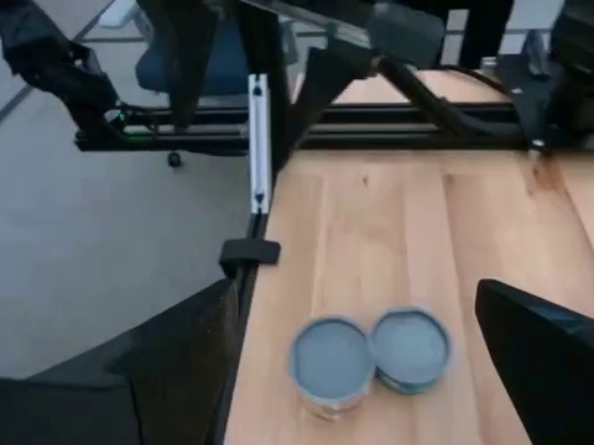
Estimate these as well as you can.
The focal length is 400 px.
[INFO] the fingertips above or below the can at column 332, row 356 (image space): above
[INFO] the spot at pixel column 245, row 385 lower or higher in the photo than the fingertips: lower
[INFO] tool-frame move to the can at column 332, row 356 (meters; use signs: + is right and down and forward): [-0.005, +0.139, +0.147]
